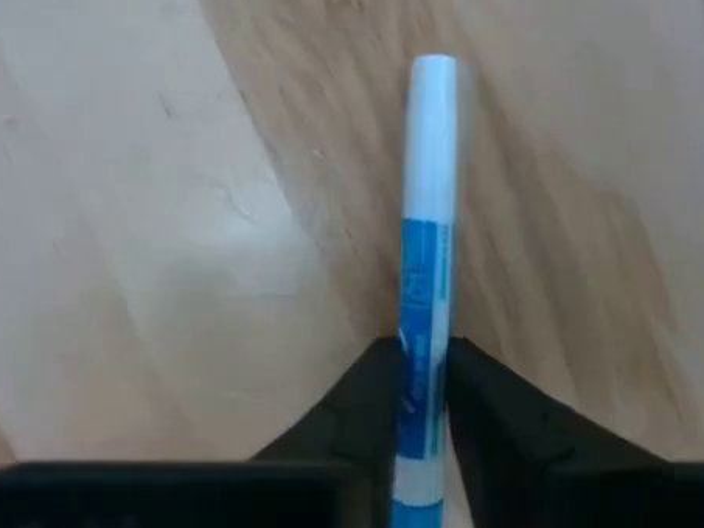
1. How far apart, point to point, are the spot at pixel 162,90 and the spot at pixel 317,19, in centimetres? Digits only.
3.4
2. Is the spot at pixel 86,258 in front of the spot at pixel 19,511, as seen from the camera? True or false?
false
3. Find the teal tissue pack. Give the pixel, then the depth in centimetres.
not in view
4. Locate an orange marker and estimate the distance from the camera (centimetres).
no orange marker in view
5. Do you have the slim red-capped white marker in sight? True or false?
false
